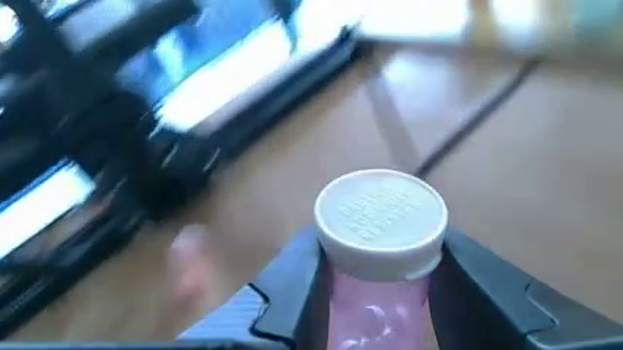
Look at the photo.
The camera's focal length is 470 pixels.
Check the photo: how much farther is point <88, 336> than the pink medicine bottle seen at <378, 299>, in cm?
Looks like 36.3 centimetres.
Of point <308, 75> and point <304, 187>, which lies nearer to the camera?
That's point <304, 187>.
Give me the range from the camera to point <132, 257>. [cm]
51.9 centimetres.
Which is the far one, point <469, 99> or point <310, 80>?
Point <310, 80> is further away.
